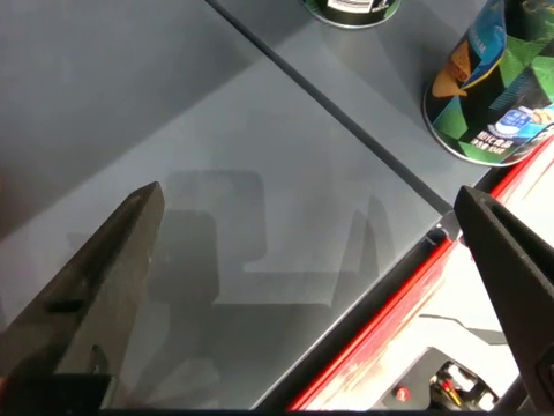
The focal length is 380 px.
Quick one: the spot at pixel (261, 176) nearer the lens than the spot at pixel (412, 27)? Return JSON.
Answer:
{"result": true}
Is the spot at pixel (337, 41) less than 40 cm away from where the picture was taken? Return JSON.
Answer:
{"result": true}
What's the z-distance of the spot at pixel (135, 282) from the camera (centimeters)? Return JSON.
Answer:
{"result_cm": 10.4}
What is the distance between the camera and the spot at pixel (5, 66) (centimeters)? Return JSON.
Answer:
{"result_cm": 21.2}
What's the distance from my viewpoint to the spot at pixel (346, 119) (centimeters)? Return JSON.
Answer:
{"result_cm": 21.0}
